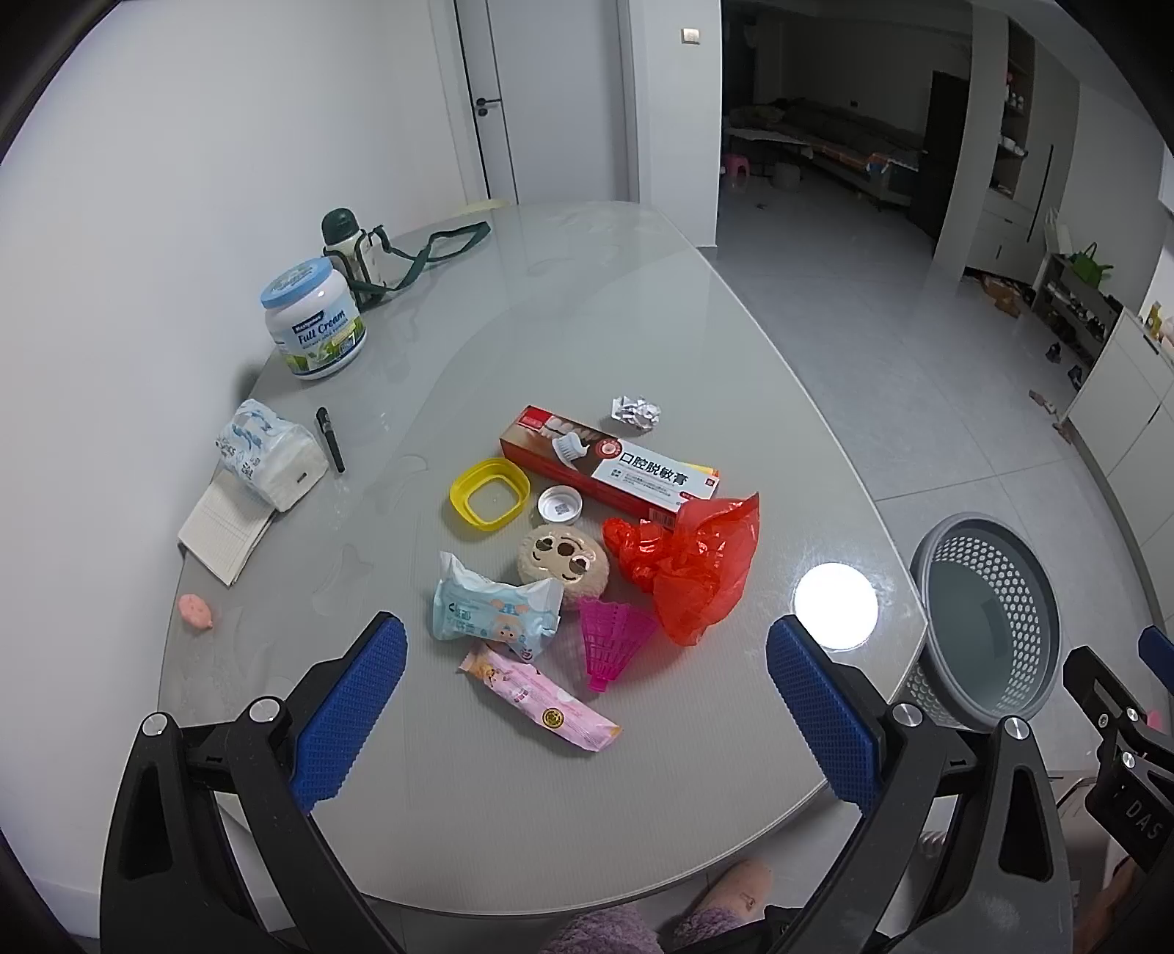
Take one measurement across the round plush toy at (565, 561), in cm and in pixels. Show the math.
Physical size ≈ 7.5 cm
Opposite edges: (520, 544), (608, 578)
Size in the image = √((608 - 520)² + (578 - 544)²) = 94 px
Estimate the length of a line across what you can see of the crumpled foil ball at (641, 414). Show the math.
Physical size ≈ 5.2 cm
Opposite edges: (612, 403), (658, 421)
Size in the image = √((658 - 612)² + (421 - 403)²) = 49 px
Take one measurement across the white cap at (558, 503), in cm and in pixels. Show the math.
Physical size ≈ 4.3 cm
Opposite edges: (536, 503), (582, 505)
Size in the image = √((582 - 536)² + (505 - 503)²) = 46 px
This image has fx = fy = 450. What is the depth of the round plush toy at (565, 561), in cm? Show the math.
Depth = focal length · physical size / size in the image = 450 · 7.5 / 94 = 35.9 cm
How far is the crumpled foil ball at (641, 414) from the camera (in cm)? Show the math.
Depth = focal length · physical size / size in the image = 450 · 5.2 / 49 = 47.8 cm
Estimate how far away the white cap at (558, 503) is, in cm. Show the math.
Depth = focal length · physical size / size in the image = 450 · 4.3 / 46 = 42.1 cm
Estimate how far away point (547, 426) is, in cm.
43.8
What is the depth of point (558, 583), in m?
0.322
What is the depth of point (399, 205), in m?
1.364
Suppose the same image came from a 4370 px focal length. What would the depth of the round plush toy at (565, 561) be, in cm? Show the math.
Depth = focal length · physical size / size in the image = 4370 · 7.5 / 94 = 348.7 cm
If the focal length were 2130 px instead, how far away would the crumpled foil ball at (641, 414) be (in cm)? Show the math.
Depth = focal length · physical size / size in the image = 2130 · 5.2 / 49 = 226.0 cm
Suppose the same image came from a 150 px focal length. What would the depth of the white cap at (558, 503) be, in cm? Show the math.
Depth = focal length · physical size / size in the image = 150 · 4.3 / 46 = 14.0 cm
